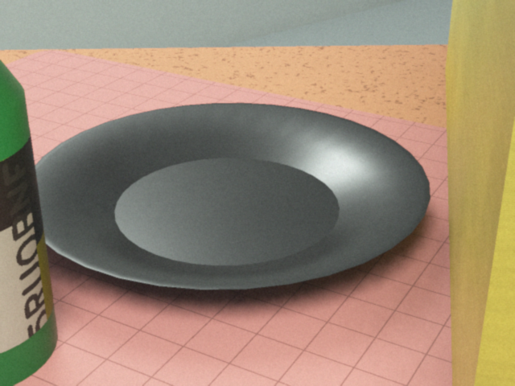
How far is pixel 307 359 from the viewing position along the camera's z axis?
0.972 feet

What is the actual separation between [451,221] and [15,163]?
0.189 meters

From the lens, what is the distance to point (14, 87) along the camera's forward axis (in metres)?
0.259

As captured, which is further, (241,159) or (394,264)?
(241,159)

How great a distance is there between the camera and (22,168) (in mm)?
262

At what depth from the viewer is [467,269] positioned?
0.266 metres

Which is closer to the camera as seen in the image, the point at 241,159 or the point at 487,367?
the point at 487,367

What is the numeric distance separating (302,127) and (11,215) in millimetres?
210

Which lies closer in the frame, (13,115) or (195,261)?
(13,115)

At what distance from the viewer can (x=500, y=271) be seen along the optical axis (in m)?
0.199

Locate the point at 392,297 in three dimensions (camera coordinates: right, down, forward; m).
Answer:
(0.053, 0.041, 0.329)

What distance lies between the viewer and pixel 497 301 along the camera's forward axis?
203 millimetres

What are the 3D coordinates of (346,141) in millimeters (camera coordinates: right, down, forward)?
(45, -26, 426)

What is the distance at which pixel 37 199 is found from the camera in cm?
27.7

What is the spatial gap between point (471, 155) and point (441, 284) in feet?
0.235

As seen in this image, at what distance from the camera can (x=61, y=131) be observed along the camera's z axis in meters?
0.474

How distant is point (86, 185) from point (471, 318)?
21.1cm
